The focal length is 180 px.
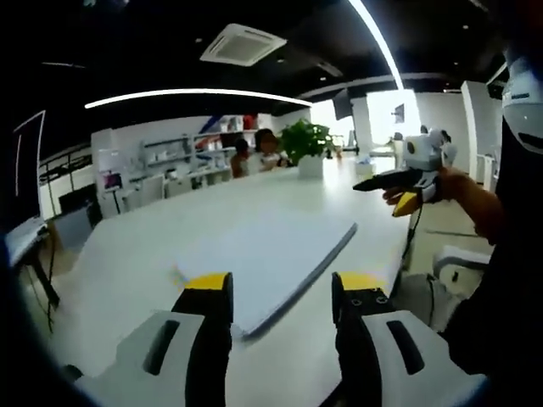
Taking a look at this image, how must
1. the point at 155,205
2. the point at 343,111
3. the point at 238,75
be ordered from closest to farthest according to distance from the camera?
the point at 155,205
the point at 343,111
the point at 238,75

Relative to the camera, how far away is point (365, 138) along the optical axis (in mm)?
5146

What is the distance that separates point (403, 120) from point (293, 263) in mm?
3149

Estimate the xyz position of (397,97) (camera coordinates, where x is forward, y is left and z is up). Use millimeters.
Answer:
(3920, -3540, 3053)

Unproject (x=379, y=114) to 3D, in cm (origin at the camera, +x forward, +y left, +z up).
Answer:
(454.4, -310.9, 263.1)

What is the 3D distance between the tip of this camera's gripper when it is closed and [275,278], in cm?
10.7

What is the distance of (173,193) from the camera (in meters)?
2.43

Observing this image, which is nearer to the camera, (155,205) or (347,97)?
(155,205)

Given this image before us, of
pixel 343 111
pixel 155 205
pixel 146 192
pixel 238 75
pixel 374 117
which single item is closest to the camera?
pixel 155 205

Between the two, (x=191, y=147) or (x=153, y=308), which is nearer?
(x=153, y=308)

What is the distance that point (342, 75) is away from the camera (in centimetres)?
365.2

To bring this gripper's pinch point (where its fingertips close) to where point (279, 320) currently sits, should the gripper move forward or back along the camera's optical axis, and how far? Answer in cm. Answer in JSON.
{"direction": "forward", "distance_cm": 3.9}

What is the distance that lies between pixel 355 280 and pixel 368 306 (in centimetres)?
2.4

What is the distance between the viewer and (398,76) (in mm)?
2909

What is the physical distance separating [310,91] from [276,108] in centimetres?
170.8

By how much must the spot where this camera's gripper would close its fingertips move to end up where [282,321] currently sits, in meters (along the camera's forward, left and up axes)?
(0.037, -0.005, -0.083)

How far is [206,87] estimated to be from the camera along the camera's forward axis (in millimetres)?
3338

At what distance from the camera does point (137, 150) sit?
3.67 meters

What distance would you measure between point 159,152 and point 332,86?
5.41 meters

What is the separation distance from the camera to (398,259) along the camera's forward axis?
22.1cm

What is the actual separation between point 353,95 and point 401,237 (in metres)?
6.22

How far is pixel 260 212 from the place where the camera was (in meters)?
0.52

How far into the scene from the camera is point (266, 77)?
3.56 m

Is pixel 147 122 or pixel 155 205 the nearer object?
pixel 155 205

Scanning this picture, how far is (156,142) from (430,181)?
18.228ft

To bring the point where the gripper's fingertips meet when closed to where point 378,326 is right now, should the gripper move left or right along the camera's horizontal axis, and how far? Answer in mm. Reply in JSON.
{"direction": "right", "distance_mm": 44}

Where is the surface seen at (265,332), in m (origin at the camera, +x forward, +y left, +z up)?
(0.148, 0.016, -0.140)
